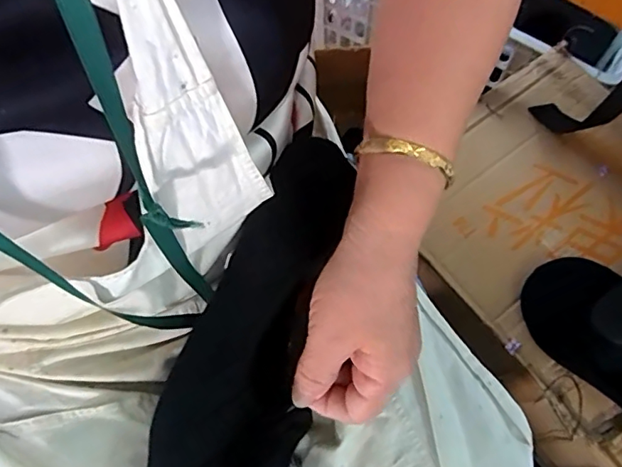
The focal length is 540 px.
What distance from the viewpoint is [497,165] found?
598 millimetres

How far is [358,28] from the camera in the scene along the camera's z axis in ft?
1.109

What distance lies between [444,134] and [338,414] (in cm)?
17.2

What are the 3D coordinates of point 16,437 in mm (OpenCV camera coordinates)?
(-192, 134, 350)

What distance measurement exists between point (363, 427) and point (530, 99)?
18.07 inches

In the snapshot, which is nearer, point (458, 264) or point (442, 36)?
point (442, 36)

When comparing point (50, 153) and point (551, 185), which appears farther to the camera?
point (551, 185)

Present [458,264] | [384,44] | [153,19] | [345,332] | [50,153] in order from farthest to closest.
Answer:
[458,264]
[384,44]
[345,332]
[50,153]
[153,19]

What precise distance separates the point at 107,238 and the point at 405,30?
0.637 feet

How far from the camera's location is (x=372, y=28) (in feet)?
1.043

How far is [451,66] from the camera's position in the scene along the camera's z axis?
28.9 cm

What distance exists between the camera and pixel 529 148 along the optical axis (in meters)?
0.605

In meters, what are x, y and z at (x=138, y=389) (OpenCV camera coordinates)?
(-0.118, 0.108, 0.367)

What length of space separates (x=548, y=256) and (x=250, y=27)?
439mm

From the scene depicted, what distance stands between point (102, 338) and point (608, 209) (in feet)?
1.649

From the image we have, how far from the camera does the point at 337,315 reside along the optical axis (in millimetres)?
281

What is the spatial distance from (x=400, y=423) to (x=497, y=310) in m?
0.240

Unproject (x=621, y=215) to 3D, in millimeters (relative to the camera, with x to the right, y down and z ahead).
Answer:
(326, -18, 551)

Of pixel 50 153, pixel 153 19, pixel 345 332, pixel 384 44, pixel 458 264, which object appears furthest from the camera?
pixel 458 264

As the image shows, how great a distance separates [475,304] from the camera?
1.803 ft

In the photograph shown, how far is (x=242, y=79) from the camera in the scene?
22.3cm

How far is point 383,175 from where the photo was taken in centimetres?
28.7

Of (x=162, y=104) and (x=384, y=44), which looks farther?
(x=384, y=44)
